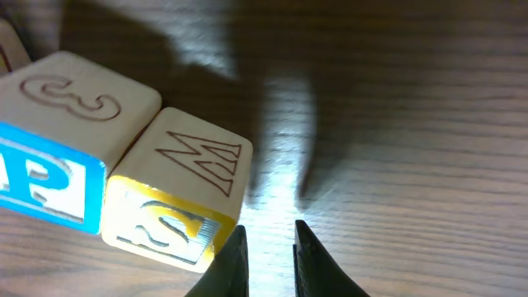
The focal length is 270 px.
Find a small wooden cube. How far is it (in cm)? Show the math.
Location: (178, 180)
Edge pixels: (118, 166), (238, 216)
Span in the image = √((238 - 118)² + (216 - 166)²) = 130 px
Real span ≈ 3.3 cm
Distance from the camera = focal length × real span / span in the image = 270 × 3.3 / 130 = 6.9 cm
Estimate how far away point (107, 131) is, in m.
0.07
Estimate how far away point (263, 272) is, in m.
0.13
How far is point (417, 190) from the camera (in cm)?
9.0
